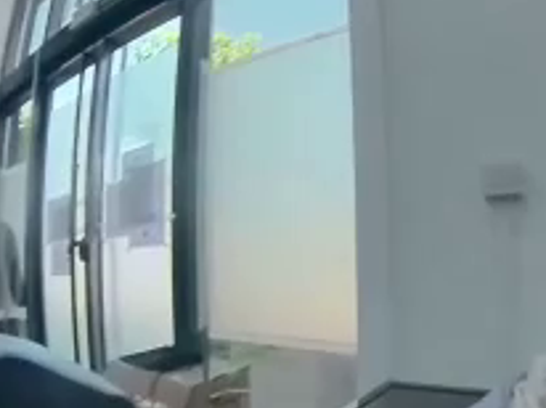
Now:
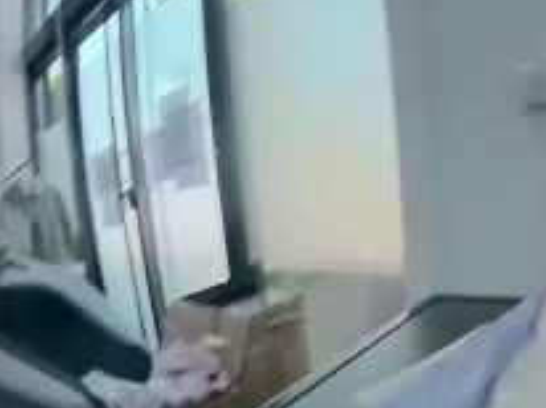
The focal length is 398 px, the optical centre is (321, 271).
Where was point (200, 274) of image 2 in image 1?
[144, 335]
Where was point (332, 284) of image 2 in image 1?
[281, 359]
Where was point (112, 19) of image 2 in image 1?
[89, 70]
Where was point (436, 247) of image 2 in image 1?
[390, 330]
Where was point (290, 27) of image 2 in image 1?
[262, 100]
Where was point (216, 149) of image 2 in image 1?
[174, 212]
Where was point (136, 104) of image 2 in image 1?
[100, 156]
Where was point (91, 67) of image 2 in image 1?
[62, 113]
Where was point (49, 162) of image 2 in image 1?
[5, 200]
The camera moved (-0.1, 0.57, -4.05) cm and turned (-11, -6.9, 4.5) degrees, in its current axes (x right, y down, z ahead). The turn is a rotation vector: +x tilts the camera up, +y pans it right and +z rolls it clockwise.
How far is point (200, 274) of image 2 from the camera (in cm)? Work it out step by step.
Same point in image 1: (144, 335)
Lens distortion: too large to triangulate
Estimated depth ~ 222.6 cm
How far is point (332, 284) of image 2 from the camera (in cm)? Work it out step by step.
Same point in image 1: (281, 359)
Lens distortion: small
Corrected for the turn = (281, 359) rotated by (11, 6.9, -4.5) degrees = (333, 282)
Shift in y = 282 - 284 = -2 px, too small to triangulate
Estimated depth ~ 172.8 cm
